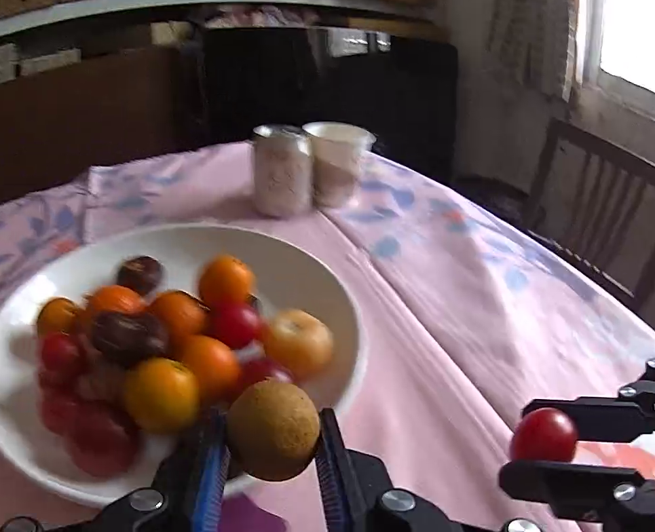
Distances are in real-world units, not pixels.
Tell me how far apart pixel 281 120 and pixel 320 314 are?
0.976 metres

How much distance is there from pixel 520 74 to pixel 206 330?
143.9 centimetres

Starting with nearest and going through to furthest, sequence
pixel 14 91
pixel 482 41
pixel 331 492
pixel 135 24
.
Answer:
pixel 331 492
pixel 14 91
pixel 135 24
pixel 482 41

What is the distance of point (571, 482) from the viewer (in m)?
0.106

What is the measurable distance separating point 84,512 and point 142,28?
119.5 cm

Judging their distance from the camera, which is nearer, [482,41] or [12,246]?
[12,246]

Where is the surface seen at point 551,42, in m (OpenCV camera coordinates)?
(0.741, -0.737, 1.071)

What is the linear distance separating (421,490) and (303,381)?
0.315 feet

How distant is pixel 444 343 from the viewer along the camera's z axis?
11.94 inches

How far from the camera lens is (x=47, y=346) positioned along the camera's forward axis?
0.188 metres

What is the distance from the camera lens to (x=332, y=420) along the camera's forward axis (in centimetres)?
10.5

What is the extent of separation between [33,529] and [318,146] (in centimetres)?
42.5

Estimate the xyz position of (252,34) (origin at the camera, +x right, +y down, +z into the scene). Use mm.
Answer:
(-178, -630, 990)

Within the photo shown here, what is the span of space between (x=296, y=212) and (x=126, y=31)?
3.172ft

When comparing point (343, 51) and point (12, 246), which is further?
point (343, 51)

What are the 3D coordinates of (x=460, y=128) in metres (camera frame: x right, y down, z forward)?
(0.542, -0.559, 1.566)

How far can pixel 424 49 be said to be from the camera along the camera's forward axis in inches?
51.24

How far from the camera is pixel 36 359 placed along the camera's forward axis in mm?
229

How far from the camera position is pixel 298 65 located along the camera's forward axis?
43.33 inches

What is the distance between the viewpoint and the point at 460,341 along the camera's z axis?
30.3cm

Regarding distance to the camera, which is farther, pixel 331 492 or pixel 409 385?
pixel 409 385

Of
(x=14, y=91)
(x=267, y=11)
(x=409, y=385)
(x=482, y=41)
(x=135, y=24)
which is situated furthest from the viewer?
(x=482, y=41)

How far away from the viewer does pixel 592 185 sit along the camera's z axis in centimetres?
75.9
